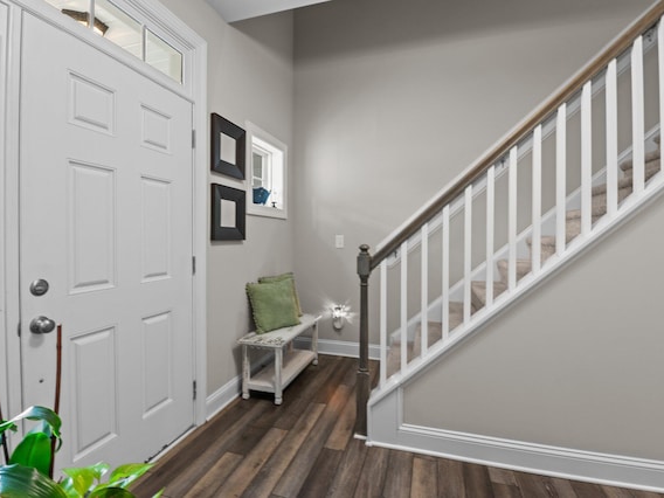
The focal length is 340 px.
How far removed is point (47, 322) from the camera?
4.22 ft

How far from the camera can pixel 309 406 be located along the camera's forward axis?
2284 millimetres

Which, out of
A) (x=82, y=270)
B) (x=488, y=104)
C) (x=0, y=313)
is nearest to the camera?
(x=0, y=313)

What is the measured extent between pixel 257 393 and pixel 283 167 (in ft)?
6.21

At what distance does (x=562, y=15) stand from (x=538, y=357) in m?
2.71

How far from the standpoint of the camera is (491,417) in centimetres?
170

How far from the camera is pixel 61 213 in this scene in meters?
1.34

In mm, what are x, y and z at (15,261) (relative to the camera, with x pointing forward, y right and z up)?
(1213, -1101, -42)

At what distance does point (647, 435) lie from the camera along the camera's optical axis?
60.3 inches

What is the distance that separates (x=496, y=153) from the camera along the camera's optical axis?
1.62 metres

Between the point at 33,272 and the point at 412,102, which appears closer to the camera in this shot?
the point at 33,272

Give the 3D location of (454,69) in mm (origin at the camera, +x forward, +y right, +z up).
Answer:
(2905, 1037, 1524)

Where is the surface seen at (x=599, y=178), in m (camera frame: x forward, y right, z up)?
(2.62, 2.06, 0.55)

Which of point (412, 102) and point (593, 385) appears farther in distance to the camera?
point (412, 102)

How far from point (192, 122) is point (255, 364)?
176 centimetres

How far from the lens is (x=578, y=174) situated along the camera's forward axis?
105 inches

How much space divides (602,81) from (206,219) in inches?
122

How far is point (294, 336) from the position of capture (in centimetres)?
248

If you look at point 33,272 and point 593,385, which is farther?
point 593,385

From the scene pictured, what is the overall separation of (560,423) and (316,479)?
1182mm

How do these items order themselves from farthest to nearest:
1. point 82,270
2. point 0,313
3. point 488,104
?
point 488,104 → point 82,270 → point 0,313

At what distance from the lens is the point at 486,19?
9.32 feet

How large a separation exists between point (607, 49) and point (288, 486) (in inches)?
95.7
